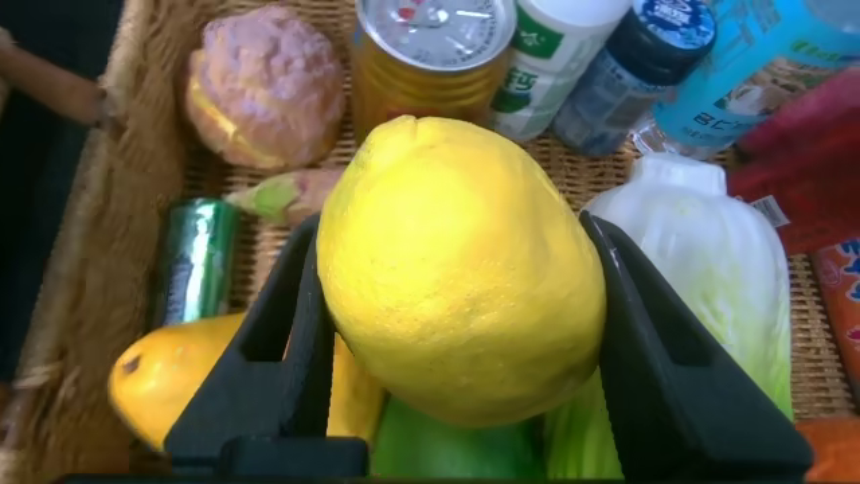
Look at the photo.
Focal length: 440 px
Prompt: gripper aperture needed for the big yellow lemon seen at (457, 269) (cm)? A rough figure will do. Write numbers in words.
Response: eight centimetres

